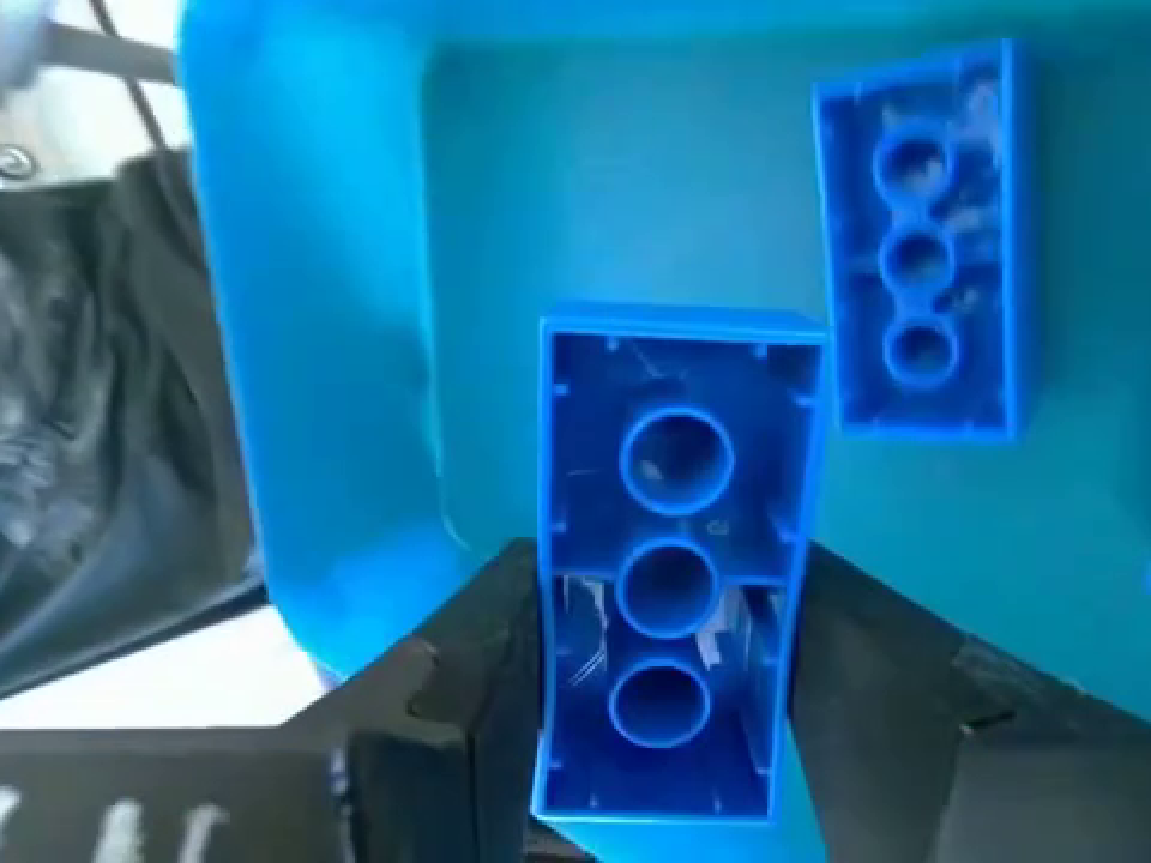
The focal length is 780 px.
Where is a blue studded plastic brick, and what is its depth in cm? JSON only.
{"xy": [924, 121], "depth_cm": 12.8}
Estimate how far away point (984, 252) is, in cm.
12.9
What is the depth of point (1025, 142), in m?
0.13
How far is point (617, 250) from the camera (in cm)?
20.7
